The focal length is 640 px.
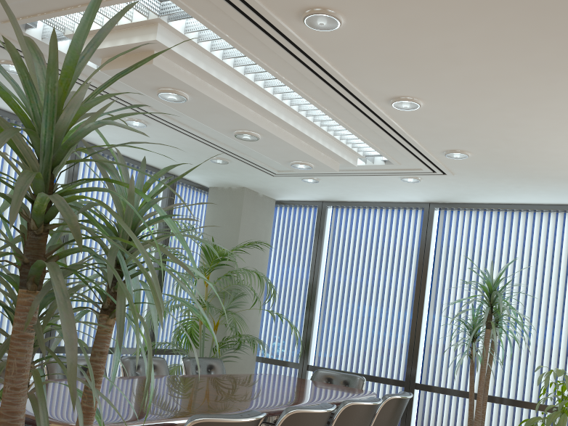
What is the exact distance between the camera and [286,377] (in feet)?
22.1

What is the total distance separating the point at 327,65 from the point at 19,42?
3.05m

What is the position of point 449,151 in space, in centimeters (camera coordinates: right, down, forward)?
(146, -54, 579)

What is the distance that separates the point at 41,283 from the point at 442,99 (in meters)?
3.75

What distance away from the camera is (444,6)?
10.9 feet

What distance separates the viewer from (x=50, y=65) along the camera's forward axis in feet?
3.85

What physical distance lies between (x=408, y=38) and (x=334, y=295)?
5.39 m

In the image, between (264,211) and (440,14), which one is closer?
(440,14)

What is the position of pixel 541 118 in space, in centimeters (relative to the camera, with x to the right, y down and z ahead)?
(184, -67, 472)

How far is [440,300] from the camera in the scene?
312 inches

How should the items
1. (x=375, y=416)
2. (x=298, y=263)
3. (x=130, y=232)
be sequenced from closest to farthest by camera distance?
(x=130, y=232)
(x=375, y=416)
(x=298, y=263)

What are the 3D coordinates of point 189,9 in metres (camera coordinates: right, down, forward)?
(-0.52, -1.12, 3.66)

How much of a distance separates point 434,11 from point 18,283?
2670mm

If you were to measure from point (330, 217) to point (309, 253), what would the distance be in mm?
595

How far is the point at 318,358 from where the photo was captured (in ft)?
28.4

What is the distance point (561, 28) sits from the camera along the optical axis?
3.41m

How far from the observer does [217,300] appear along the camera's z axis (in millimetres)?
8469

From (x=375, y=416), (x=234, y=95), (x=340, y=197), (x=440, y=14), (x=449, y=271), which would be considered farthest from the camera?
(x=340, y=197)

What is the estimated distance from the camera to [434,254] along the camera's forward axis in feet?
26.7

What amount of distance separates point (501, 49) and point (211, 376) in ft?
12.7

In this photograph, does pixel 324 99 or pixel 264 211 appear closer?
pixel 324 99

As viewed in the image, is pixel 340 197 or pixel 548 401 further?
pixel 340 197

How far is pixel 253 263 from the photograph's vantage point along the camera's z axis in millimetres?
8815
